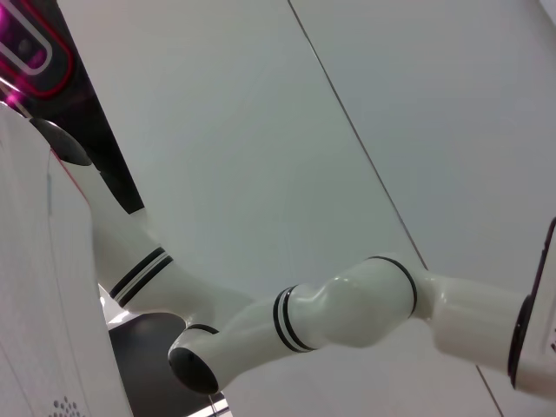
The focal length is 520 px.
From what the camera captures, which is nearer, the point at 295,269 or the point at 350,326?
the point at 350,326

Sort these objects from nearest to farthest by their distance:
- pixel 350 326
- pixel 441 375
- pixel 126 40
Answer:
pixel 350 326
pixel 441 375
pixel 126 40

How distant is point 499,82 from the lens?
0.91 meters

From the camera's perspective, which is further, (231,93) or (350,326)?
(231,93)

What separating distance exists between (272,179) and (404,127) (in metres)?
0.25

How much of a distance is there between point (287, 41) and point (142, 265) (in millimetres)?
598

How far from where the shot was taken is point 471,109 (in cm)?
91.1

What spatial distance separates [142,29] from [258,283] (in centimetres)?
56.6

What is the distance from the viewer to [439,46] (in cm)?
93.8

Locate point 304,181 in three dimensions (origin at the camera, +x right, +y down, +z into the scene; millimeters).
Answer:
(37, -52, 940)

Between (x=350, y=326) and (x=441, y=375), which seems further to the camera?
(x=441, y=375)

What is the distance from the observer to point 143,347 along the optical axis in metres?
3.37

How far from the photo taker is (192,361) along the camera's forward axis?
53.4cm

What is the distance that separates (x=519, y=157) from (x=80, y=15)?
90.3 cm

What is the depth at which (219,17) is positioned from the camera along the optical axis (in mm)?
1028

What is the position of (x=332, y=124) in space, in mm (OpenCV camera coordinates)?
(87, -155, 949)

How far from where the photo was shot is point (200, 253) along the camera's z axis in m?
0.95

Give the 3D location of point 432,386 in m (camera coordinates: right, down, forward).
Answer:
(0.233, 0.277, 0.833)

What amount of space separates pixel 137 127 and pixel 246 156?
23.1cm

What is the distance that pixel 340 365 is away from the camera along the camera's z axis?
86.4 centimetres

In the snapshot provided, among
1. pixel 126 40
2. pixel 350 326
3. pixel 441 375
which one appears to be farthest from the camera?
pixel 126 40

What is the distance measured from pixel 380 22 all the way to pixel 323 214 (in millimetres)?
367

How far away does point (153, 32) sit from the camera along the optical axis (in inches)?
41.63
